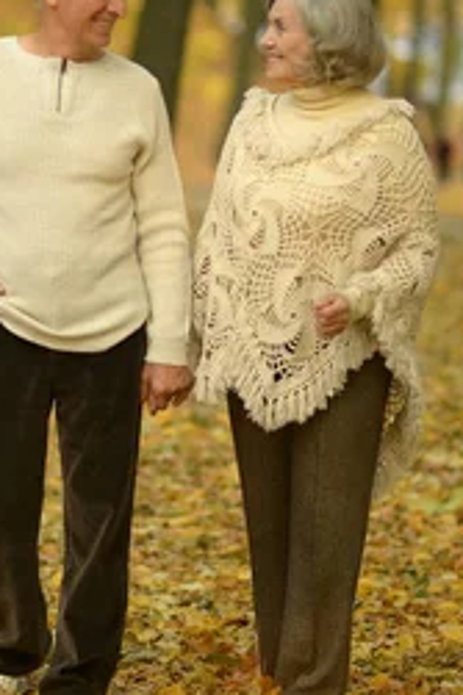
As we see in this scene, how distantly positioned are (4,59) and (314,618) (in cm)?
179

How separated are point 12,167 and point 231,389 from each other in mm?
870

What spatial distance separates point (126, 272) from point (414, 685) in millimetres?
1721

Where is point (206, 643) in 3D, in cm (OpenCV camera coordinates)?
(-8, 97, 722)

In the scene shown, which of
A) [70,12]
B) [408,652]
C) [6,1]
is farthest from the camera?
[6,1]

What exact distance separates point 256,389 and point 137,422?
38cm

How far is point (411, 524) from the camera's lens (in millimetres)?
9211

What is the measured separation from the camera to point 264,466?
244 inches

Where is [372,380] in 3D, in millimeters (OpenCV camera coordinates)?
(392, 91, 6086)

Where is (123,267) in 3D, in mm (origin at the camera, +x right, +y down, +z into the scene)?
(-297, -221, 5979)

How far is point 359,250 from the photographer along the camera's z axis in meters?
5.91

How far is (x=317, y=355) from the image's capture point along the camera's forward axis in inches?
234

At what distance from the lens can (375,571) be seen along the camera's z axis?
8356 millimetres

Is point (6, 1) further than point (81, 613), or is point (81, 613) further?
point (6, 1)

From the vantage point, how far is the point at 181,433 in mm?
11685

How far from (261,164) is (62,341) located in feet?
2.39

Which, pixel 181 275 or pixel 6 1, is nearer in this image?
pixel 181 275

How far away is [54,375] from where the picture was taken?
19.8 ft

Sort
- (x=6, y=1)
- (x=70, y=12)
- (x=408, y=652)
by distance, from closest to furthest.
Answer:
(x=70, y=12), (x=408, y=652), (x=6, y=1)

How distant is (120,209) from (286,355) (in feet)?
1.99

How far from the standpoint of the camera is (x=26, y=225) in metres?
5.90

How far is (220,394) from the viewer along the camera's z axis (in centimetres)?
606

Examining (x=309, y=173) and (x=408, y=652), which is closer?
(x=309, y=173)
